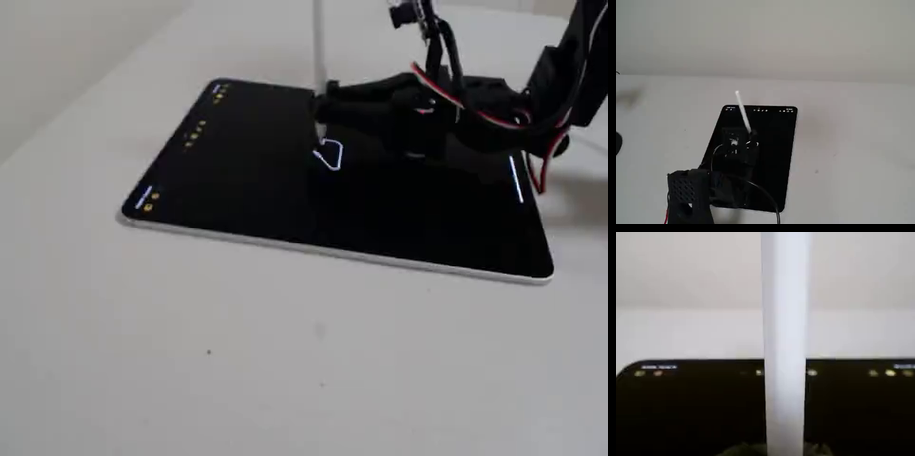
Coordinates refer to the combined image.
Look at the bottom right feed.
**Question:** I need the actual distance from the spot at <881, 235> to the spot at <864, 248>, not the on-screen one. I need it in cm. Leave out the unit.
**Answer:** 1.8

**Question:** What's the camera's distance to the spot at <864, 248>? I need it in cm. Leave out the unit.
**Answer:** 26.9

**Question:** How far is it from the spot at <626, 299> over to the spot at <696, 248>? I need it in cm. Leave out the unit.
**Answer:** 10.0

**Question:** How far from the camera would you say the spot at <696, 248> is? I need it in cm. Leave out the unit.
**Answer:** 27.0

